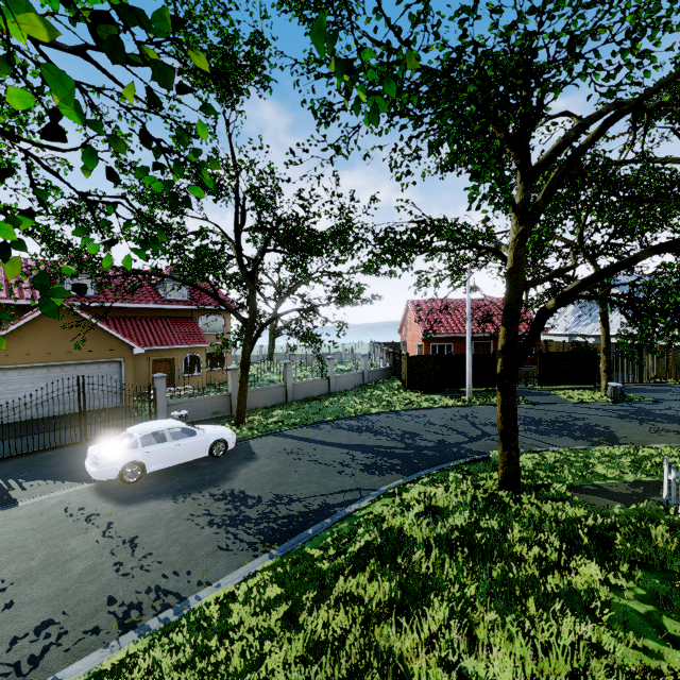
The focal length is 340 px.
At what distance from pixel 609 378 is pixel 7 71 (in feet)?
87.5

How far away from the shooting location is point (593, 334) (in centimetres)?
3422

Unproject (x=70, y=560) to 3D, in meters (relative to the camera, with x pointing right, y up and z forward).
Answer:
(-5.38, -4.40, 6.79)

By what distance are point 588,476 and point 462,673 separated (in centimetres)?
776

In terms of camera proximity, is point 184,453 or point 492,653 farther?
point 184,453

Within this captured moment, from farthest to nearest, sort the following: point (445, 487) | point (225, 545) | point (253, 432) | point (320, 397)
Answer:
point (320, 397) > point (253, 432) > point (445, 487) > point (225, 545)

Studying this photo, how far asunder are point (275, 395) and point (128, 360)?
821 cm

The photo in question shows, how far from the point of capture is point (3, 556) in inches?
274

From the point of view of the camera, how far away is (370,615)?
16.9 feet

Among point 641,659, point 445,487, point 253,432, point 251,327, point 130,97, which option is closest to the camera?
point 130,97

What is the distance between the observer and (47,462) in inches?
462

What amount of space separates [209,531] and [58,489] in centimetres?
579

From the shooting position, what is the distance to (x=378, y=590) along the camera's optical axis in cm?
564

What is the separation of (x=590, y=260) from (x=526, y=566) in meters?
19.7

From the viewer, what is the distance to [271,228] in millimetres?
15266

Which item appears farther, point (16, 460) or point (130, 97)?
point (16, 460)

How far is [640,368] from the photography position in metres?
23.7

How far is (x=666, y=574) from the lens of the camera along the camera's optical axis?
5852 mm

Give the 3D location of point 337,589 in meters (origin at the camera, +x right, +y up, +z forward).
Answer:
(-0.05, -4.24, 5.79)

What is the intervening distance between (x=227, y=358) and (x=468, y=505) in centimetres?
2468

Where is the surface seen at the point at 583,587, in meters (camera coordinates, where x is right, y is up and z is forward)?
(4.00, -4.05, 5.58)

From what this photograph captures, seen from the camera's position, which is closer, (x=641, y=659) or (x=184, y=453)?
(x=641, y=659)

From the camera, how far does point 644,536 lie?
7078 mm
